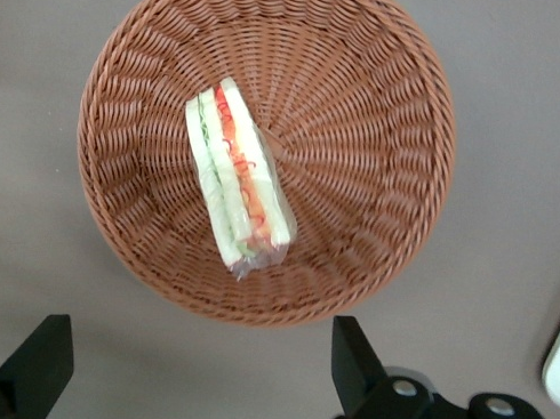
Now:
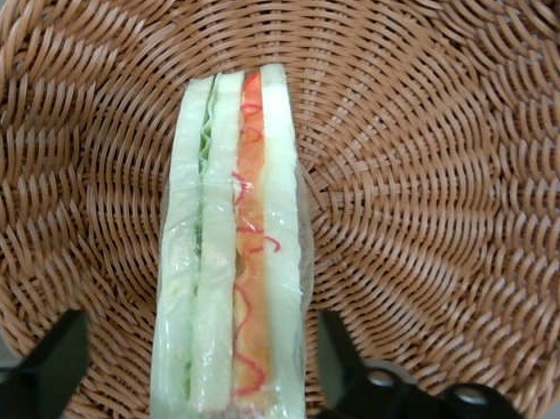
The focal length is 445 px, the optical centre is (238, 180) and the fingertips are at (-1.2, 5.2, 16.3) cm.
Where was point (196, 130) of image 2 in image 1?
[198, 127]
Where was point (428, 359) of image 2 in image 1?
[350, 243]
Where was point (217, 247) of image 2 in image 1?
[225, 173]
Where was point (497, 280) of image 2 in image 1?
[390, 192]
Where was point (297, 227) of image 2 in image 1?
[260, 156]
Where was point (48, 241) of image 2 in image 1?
[140, 219]
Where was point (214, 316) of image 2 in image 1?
[234, 200]
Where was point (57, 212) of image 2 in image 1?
[139, 203]
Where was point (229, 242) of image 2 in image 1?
[231, 170]
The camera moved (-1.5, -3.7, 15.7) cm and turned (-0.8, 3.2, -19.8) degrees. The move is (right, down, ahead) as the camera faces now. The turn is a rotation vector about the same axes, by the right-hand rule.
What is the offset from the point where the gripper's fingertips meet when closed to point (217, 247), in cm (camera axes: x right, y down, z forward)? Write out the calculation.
In image 1: (225, 173)
Lens distortion: small
Without the rotation = (225, 173) rotated by (0.8, -3.2, 19.8) degrees = (205, 159)
Disparity in y = 159 − 247 = -88 px
Pixels from centre = 159 − 180 = -21 px
Depth = (focal length × move down − pixels from centre × move ahead) / disparity = (445 × (-3.7) − (-21) × 15.7) / (-88) = (-1646.5 − (-329.7)) / (-88) = -1316.8 / (-88) = 15.0 cm
Right of the camera = (x − centre x) × depth / focal length = (217 − 238) × 15.0 / 445 = -0.7 cm
Down from the camera = (y − centre y) × depth / focal length = (247 − 180) × 15.0 / 445 = 2.3 cm
Offset = (right, down, depth) − fingertips = (-0.7, 2.3, 15.0) − (-1.2, 5.2, 16.3) = (0.5, -2.9, -1.3) cm
If I closed now, would that point be between the fingertips? no
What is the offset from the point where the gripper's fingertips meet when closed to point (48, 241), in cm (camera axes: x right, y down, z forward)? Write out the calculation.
In image 1: (140, 219)
Lens distortion: small
Without the rotation = (140, 219) rotated by (0.8, -3.2, 19.8) degrees = (108, 173)
Disparity in y = 173 − 241 = -68 px
Pixels from centre = 173 − 180 = -7 px
Depth = (focal length × move down − pixels from centre × move ahead) / disparity = (445 × (-3.7) − (-7) × 15.7) / (-68) = (-1646.5 − (-109.9)) / (-68) = -1536.6 / (-68) = 22.6 cm
Right of the camera = (x − centre x) × depth / focal length = (48 − 238) × 22.6 / 445 = -9.6 cm
Down from the camera = (y − centre y) × depth / focal length = (241 − 180) × 22.6 / 445 = 3.1 cm
Offset = (right, down, depth) − fingertips = (-9.6, 3.1, 22.6) − (-1.2, 5.2, 16.3) = (-8.4, -2.1, 6.3) cm
If I closed now, would that point be between the fingertips? no
